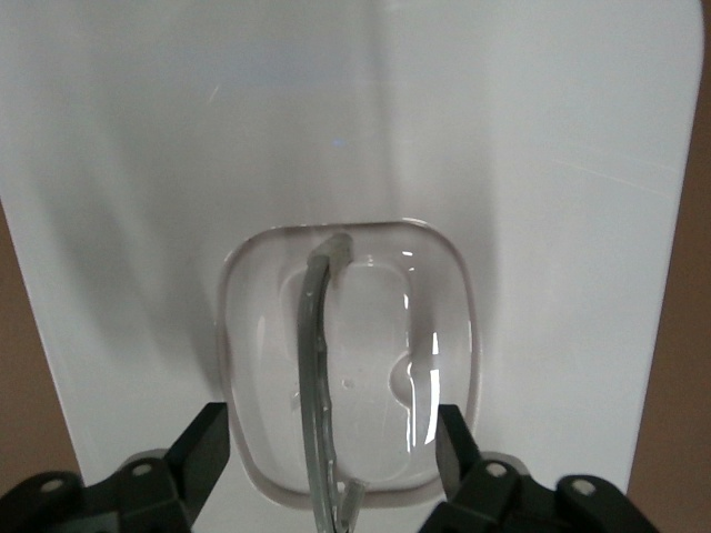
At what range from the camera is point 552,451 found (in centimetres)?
18.2

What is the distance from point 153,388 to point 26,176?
95 millimetres

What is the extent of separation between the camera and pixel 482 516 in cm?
8.6

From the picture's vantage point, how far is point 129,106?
0.482 ft

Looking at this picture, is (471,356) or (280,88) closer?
(280,88)

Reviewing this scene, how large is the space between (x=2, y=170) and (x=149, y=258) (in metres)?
0.06

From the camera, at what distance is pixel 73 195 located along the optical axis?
15.8 cm

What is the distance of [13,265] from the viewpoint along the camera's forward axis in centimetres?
16.7

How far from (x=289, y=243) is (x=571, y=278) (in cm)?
10.6

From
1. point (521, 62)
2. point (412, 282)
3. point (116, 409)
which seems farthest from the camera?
point (116, 409)

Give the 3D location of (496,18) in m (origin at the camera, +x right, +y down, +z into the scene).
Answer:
(0.043, -0.079, 0.134)

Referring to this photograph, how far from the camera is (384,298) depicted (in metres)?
0.16

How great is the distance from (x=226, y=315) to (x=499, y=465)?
112mm

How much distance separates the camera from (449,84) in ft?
0.46

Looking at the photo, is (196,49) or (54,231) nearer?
(196,49)

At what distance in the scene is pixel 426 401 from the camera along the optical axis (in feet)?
0.58

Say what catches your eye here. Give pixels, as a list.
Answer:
- clear handle (317, 378)

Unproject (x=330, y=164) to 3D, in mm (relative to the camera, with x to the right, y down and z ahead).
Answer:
(-10, -37, 151)
